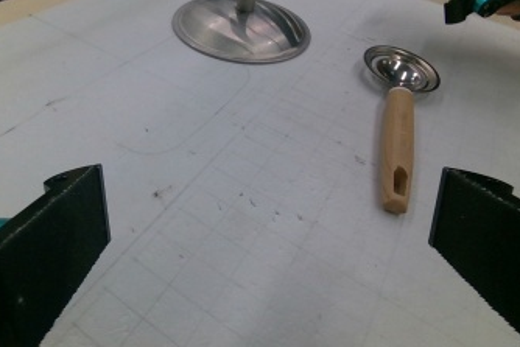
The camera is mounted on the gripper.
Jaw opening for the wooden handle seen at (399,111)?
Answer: 2.2 centimeters
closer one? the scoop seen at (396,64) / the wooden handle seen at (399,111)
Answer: the wooden handle
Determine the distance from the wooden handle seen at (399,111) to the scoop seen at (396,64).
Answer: 9.2 centimeters
